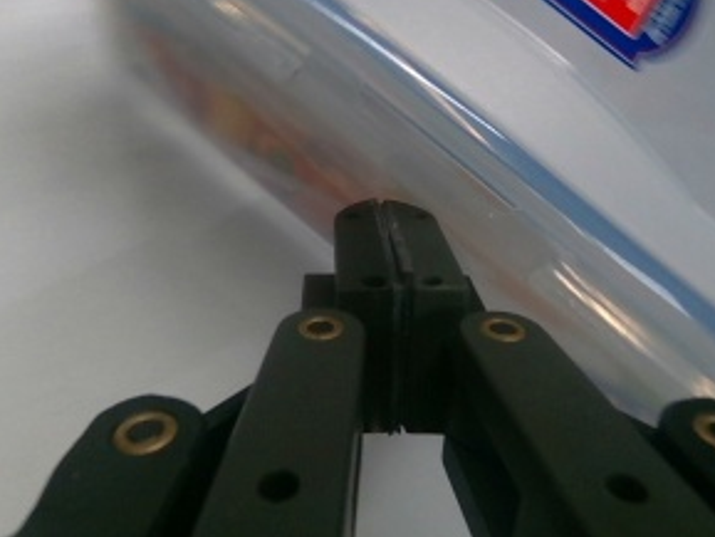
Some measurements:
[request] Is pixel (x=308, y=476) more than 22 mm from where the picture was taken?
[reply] yes
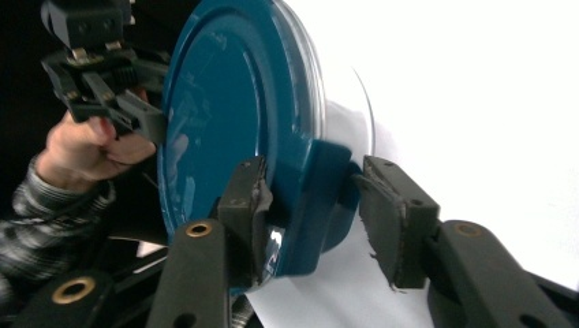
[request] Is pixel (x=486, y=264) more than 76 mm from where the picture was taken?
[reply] no
